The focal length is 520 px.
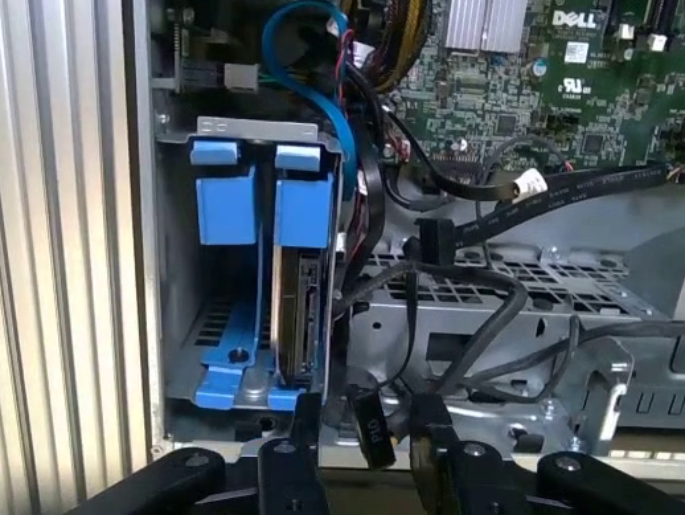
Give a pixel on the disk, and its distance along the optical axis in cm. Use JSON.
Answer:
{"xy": [296, 313], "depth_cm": 21.9}

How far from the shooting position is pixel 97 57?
0.319 m

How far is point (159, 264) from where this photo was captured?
198 mm

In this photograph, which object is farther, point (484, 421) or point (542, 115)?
point (542, 115)

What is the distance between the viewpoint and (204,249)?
0.293m

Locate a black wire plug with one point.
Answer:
(374, 429)

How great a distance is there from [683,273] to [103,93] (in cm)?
35.4

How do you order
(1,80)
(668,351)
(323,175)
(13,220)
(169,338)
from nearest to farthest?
(323,175) < (169,338) < (668,351) < (1,80) < (13,220)

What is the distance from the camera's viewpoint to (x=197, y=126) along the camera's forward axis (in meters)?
0.203

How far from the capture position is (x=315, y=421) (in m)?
0.131

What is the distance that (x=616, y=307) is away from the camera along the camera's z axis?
0.297 meters

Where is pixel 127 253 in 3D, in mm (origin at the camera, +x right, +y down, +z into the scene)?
(-150, -3, 360)

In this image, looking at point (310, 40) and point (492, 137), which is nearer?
point (310, 40)

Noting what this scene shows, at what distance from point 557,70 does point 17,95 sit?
337 mm

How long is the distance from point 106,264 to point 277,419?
0.205m

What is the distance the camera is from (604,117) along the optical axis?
32.8 cm

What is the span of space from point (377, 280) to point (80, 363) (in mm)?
253

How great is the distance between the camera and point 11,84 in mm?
320

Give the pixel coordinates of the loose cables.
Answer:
(484, 278)

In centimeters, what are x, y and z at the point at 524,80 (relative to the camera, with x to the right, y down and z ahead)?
(11.0, -10.7, 31.8)
